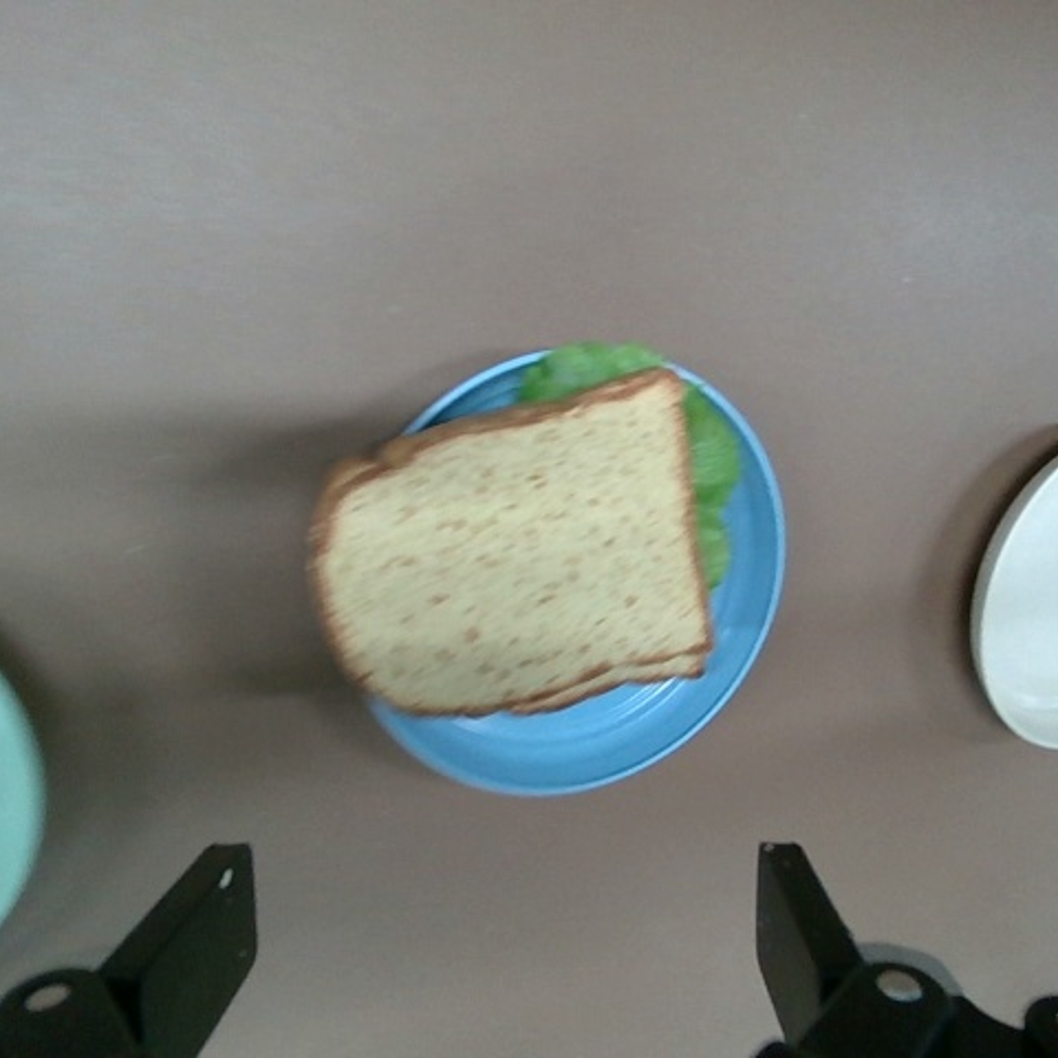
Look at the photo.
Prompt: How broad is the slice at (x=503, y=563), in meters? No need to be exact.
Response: 0.14 meters or so.

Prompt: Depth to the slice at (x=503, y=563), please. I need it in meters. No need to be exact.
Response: Looks like 0.32 meters.

